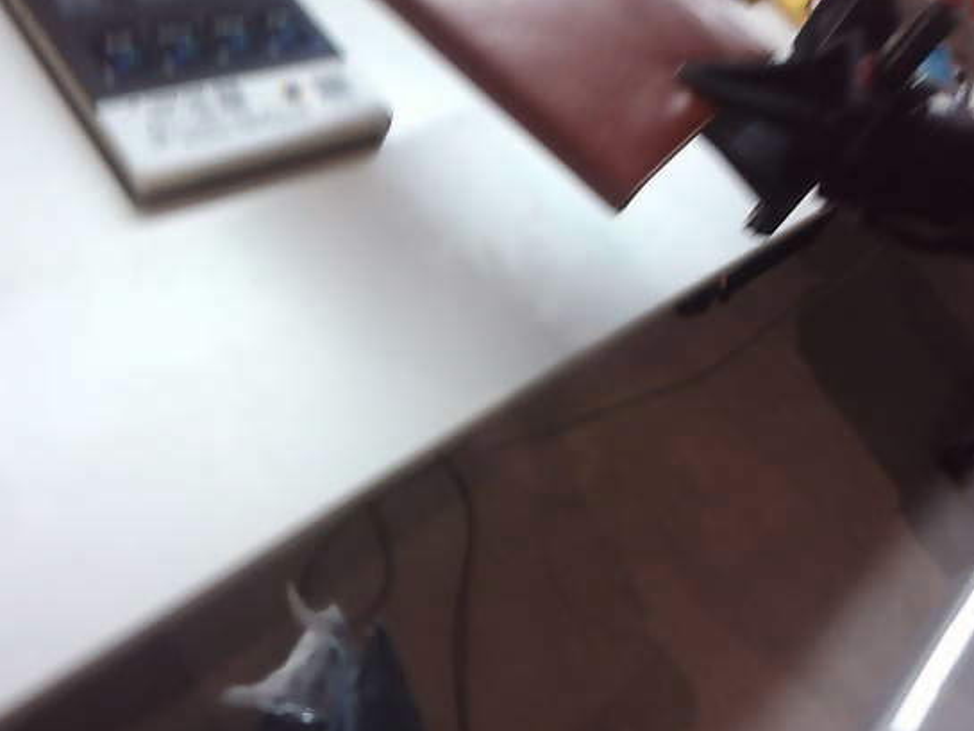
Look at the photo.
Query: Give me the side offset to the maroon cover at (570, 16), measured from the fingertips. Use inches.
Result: 3.2 inches right
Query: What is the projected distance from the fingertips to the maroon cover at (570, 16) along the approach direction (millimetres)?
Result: 392 millimetres
